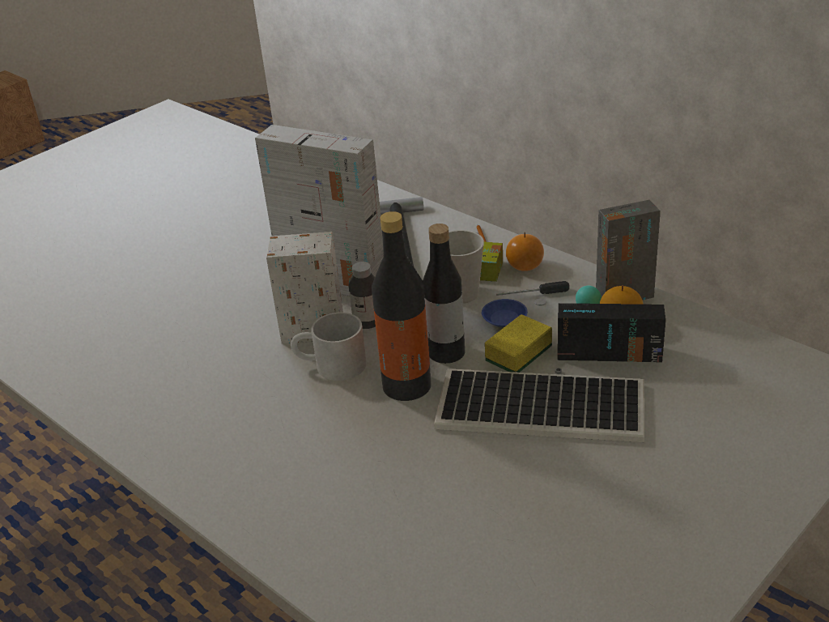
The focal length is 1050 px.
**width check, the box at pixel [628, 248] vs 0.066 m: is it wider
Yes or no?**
yes

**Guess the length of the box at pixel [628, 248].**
approx. 0.14 m

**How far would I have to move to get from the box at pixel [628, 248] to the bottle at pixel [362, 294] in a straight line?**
approx. 0.44 m

